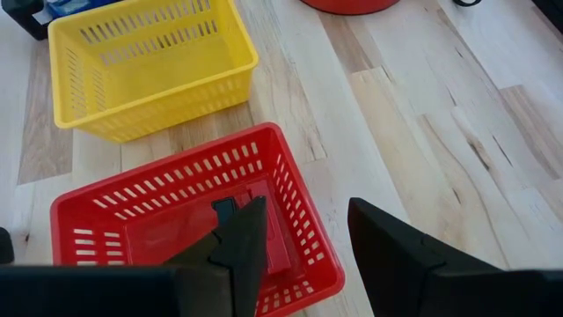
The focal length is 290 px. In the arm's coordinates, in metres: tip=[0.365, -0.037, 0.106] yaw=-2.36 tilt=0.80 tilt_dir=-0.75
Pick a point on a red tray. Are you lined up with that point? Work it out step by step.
Red tray: pixel (299, 211)
Where the gripper would land if it went straight down: (301, 247)
Offset right in the image ≈ -0.001 m
Offset up in the image ≈ 0.021 m
Image right, in the arm's axes = (cos(yaw), sin(yaw)) = (cos(-2.36), sin(-2.36)) = (-0.710, -0.704)
Image up, in the arm's axes = (-sin(yaw), cos(yaw)) = (0.704, -0.710)
Move = offset right × image right + offset up × image up = -0.001 × (-0.710, -0.704) + 0.021 × (0.704, -0.710) = (0.015, -0.014) m
Goal = tip + move = (0.365, -0.037) + (0.015, -0.014) = (0.380, -0.051) m
Length of the move = √(0.015² + (-0.014)²) = 0.021 m
Lined up (within 0.02 m)? 0.021 ≥ 0.02, so no
